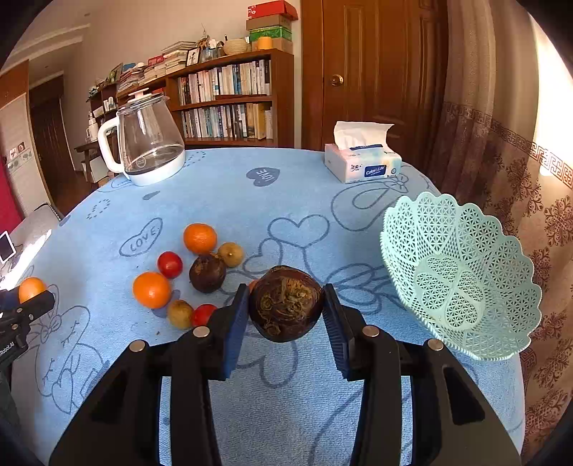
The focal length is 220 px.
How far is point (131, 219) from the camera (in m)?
0.298
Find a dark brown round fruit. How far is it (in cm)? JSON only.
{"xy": [285, 305], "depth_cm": 10.3}
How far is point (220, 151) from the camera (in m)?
0.493
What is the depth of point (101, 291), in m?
0.193
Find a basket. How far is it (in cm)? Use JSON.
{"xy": [462, 276], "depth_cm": 19.6}
